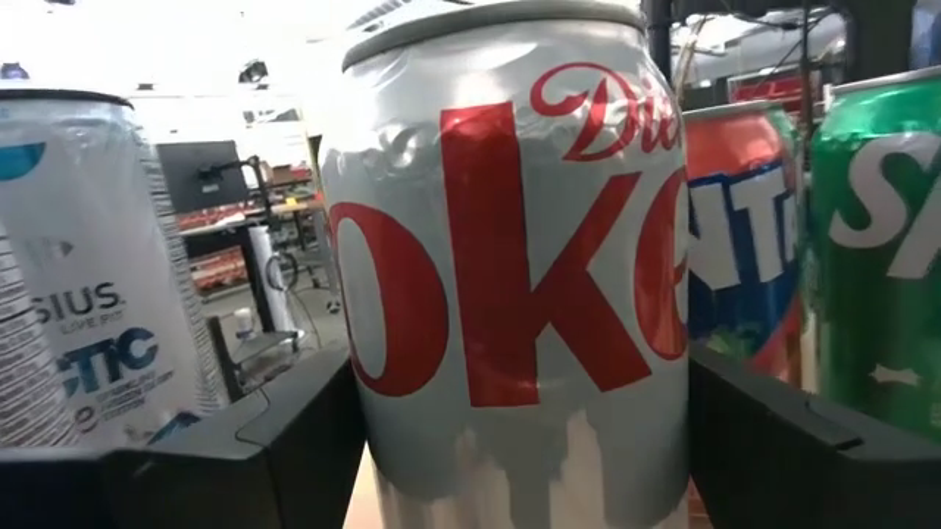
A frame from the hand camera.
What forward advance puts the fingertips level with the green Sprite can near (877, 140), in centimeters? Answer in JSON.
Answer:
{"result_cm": 4.7}
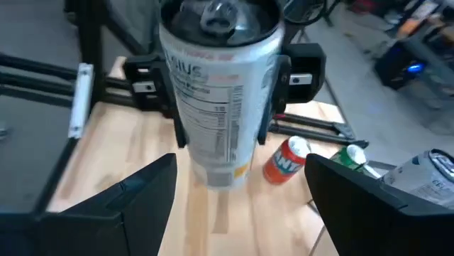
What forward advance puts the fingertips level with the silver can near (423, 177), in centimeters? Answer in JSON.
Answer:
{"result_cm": 14.2}
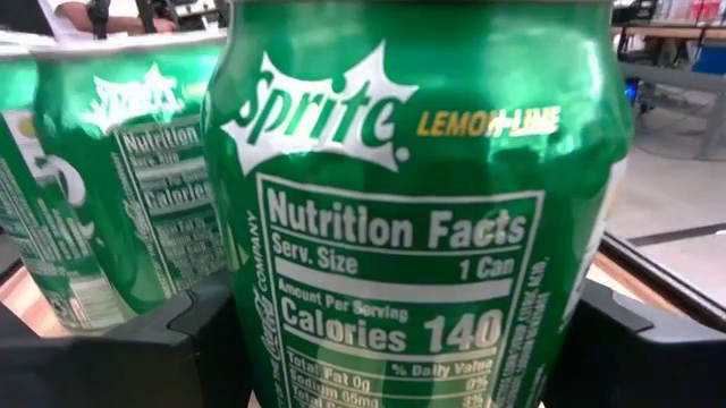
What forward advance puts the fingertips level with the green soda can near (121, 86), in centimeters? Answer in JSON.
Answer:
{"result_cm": 2.7}
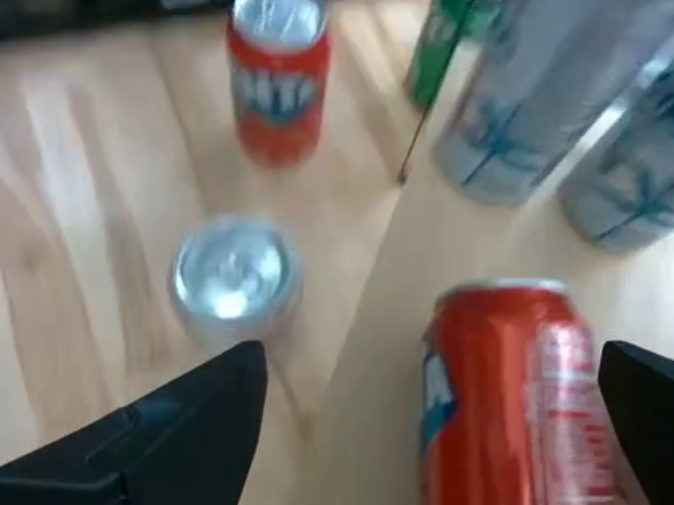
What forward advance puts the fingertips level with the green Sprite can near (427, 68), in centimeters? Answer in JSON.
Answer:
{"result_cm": 35.2}
